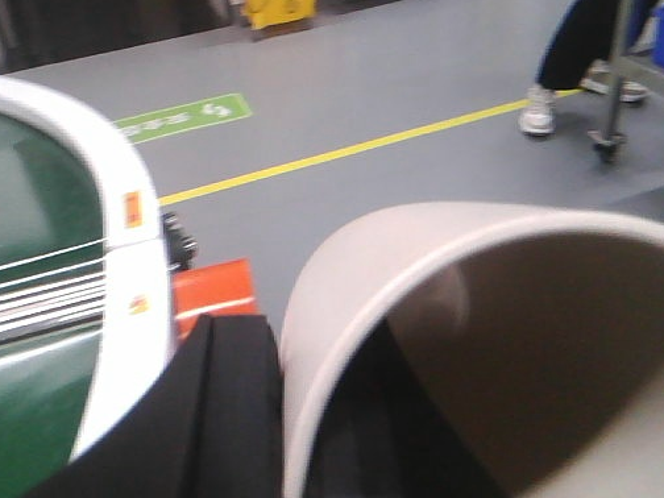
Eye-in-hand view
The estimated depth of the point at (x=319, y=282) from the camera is 0.128 m.
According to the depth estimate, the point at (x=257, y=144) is 2.597 m from the camera.
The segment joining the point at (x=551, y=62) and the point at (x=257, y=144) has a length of 1.145 m.
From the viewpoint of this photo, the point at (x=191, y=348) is 0.100 m away.
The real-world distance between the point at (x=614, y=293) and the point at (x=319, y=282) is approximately 0.058 m.
